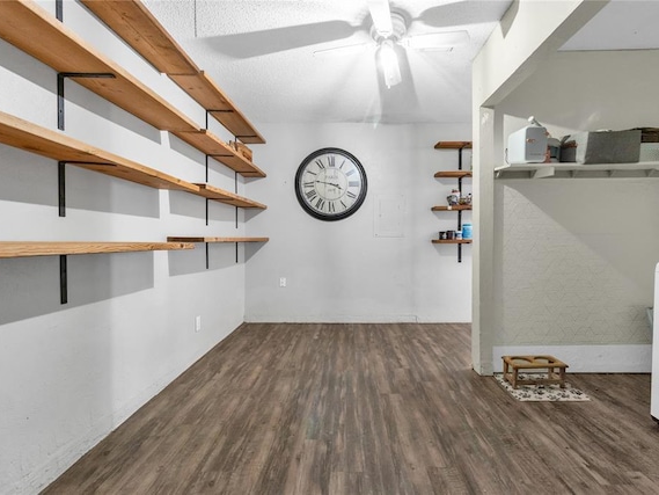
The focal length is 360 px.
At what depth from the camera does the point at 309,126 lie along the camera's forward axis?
14.6ft

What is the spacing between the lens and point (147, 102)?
6.42 ft

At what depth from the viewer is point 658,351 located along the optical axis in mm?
1967

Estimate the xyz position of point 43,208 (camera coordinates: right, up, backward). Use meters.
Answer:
(-1.20, 0.16, -1.58)

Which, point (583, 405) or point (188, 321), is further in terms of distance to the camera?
point (188, 321)

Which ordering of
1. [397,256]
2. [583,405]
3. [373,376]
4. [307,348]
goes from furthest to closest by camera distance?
[397,256] > [307,348] > [373,376] > [583,405]

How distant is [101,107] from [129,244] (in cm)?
78

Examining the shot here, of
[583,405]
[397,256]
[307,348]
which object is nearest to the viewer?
[583,405]

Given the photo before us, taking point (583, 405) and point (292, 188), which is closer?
point (583, 405)

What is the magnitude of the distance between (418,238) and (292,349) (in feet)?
6.68

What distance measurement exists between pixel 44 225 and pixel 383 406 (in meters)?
2.02

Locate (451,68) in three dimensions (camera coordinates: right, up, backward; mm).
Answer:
(1012, 1479, -2986)

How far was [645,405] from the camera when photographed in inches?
88.5

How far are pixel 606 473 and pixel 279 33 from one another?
308 centimetres

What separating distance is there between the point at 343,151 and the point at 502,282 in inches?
96.2

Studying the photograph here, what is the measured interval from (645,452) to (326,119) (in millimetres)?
3950

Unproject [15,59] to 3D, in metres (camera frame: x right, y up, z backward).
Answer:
(-1.20, 0.72, -1.44)

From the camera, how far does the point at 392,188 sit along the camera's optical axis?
443cm

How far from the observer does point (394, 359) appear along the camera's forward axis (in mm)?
3157

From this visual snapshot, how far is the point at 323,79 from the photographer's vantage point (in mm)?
3200

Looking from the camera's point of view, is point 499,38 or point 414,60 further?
point 414,60

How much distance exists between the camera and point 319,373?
2.85 m

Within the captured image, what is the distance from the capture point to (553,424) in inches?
79.8
